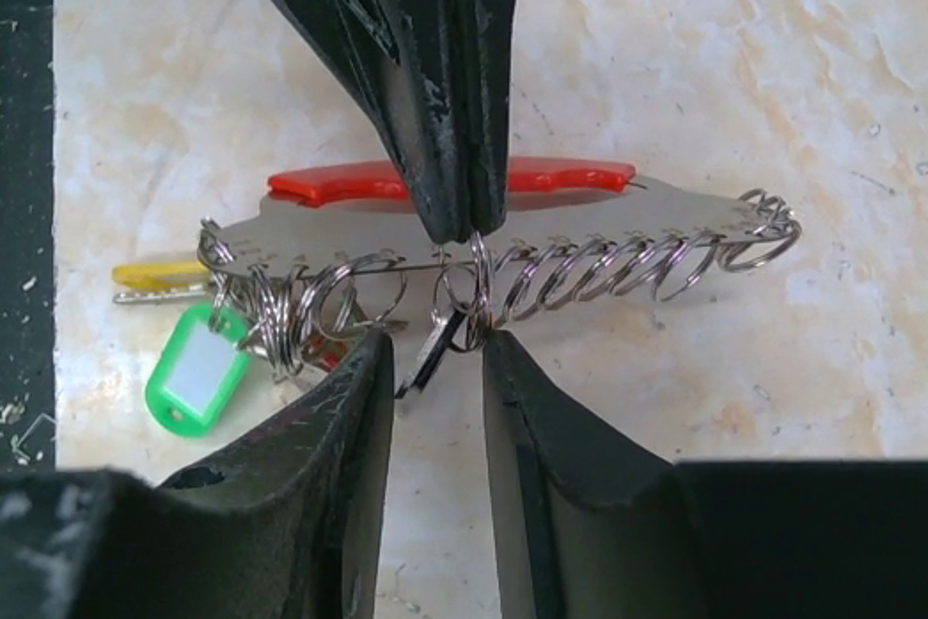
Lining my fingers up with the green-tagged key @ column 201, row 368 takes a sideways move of 6.7 centimeters left.
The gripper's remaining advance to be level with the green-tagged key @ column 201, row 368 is 1.7 centimeters.
